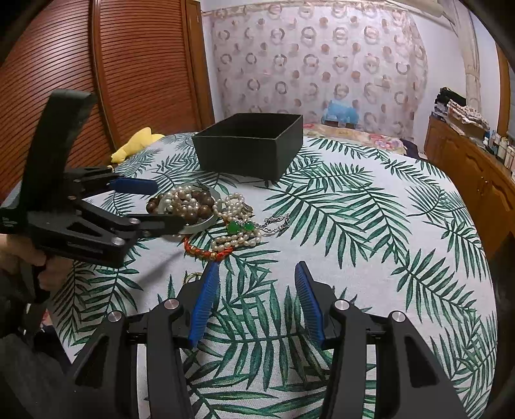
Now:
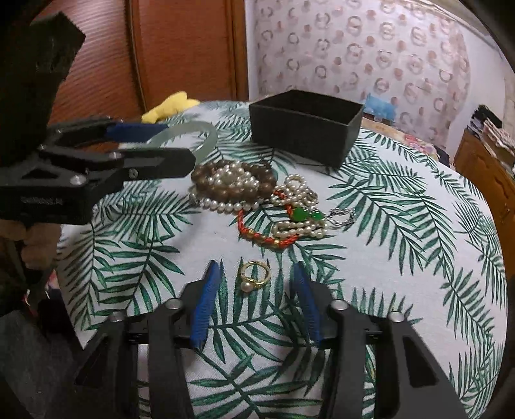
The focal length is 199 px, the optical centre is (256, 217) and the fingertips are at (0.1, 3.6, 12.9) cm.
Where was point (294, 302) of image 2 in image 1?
[229, 304]
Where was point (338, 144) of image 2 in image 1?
[270, 159]
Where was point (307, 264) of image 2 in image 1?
[241, 270]
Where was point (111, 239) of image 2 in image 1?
[88, 269]
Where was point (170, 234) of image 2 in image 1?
[132, 259]
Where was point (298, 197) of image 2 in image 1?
[234, 213]
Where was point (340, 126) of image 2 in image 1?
[270, 141]
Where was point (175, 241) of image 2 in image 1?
[136, 264]
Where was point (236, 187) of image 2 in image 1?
[179, 213]
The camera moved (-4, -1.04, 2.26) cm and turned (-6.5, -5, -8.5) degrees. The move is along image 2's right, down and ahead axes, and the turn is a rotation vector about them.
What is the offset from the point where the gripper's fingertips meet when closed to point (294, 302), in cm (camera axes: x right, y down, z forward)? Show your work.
In image 1: (229, 304)
Lens distortion: too large to triangulate
Estimated depth: about 12.1 cm
Right of the camera: about 2.5 cm
Down from the camera: about 5.6 cm
Offset = (right, down, depth) - fingertips = (2.5, 5.6, 12.1) - (0.1, 3.6, 12.9) = (2.4, 2.0, -0.8) cm
Between the fingers? maybe
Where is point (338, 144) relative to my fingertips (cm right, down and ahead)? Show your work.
In image 1: (270, 159)
Lens distortion: too large to triangulate
Estimated depth: about 19.2 cm
Right of the camera: about 8.8 cm
Down from the camera: about -7.8 cm
Offset = (right, down, depth) - fingertips = (8.8, -7.8, 19.2) - (0.1, 3.6, 12.9) = (8.7, -11.4, 6.3) cm
Between the fingers? no
